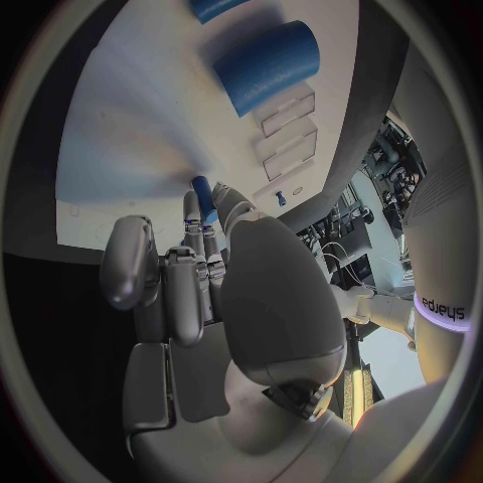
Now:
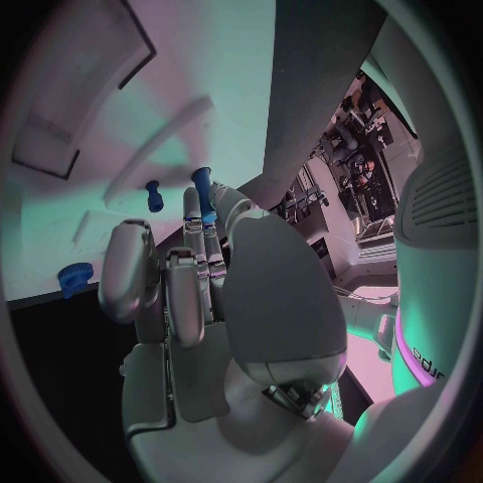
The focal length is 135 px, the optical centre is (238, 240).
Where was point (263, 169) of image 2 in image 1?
[322, 189]
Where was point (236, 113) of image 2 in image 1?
[318, 163]
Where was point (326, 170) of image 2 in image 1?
[370, 185]
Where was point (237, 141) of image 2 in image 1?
[315, 175]
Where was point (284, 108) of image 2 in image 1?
[337, 157]
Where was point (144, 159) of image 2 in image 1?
[282, 180]
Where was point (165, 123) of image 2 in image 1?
[294, 167]
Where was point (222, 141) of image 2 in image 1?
[309, 175]
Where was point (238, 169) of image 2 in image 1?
[310, 189]
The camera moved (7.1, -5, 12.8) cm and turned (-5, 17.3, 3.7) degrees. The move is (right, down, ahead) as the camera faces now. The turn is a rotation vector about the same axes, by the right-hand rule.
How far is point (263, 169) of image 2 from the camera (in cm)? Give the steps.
Match in image 1: (322, 189)
Lens distortion: too large to triangulate
Depth by eye ≈ 22.3 cm
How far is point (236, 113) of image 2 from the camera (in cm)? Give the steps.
Match in image 1: (318, 163)
Lens distortion: too large to triangulate
Depth by eye ≈ 9.2 cm
